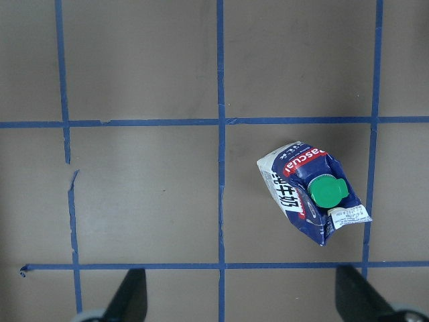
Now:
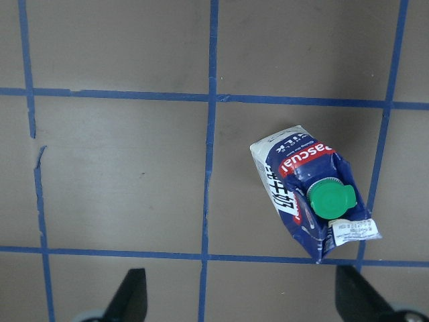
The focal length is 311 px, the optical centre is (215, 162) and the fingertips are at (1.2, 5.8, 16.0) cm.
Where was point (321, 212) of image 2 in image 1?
[320, 202]
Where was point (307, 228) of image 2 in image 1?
[310, 219]
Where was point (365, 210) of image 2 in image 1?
[356, 198]
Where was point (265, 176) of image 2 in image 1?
[271, 183]
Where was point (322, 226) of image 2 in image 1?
[322, 214]
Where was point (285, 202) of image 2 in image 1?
[290, 203]
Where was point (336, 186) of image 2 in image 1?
[330, 180]
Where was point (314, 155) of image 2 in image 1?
[310, 158]
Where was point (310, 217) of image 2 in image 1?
[312, 208]
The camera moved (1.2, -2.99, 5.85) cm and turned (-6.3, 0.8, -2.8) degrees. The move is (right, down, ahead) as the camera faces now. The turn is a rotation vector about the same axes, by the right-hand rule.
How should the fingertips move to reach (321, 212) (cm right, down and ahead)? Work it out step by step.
Match in image 1: (320, 202)
Lens distortion: small
With the camera's turn undone = (320, 202) rotated by (6.3, -0.8, 2.8) degrees = (313, 172)
Parallax in y = 172 - 212 = -40 px
Pixels from centre = 172 - 162 = 10 px
Depth = (focal length * move down - pixels from centre * move ahead) / parallax = (311 * (-2.99) - 10 * 5.85) / (-40) = (-929.89 - 58.5) / (-40) = -988.39 / (-40) = 24.7 cm
Right of the camera = (x - centre x) * depth / focal length = (321 - 215) * 24.7 / 311 = 8.4 cm
Down from the camera = (y - centre y) * depth / focal length = (212 - 162) * 24.7 / 311 = 4.0 cm
Offset = (right, down, depth) - fingertips = (8.4, 4.0, 24.7) - (1.2, 5.8, 16.0) = (7.2, -1.8, 8.7) cm
Between the fingers? no
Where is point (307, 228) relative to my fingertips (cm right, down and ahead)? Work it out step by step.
Match in image 1: (310, 219)
Lens distortion: small
With the camera's turn undone = (310, 219) rotated by (6.3, -0.8, 2.8) degrees = (302, 188)
Parallax in y = 188 - 228 = -40 px
Pixels from centre = 188 - 162 = 26 px
Depth = (focal length * move down - pixels from centre * move ahead) / parallax = (311 * (-2.99) - 26 * 5.85) / (-40) = (-929.89 - 152.1) / (-40) = -1081.99 / (-40) = 27.0 cm
Right of the camera = (x - centre x) * depth / focal length = (307 - 215) * 27.0 / 311 = 8.0 cm
Down from the camera = (y - centre y) * depth / focal length = (228 - 162) * 27.0 / 311 = 5.7 cm
Offset = (right, down, depth) - fingertips = (8.0, 5.7, 27.0) - (1.2, 5.8, 16.0) = (6.8, -0.1, 11.0) cm
Between the fingers? no
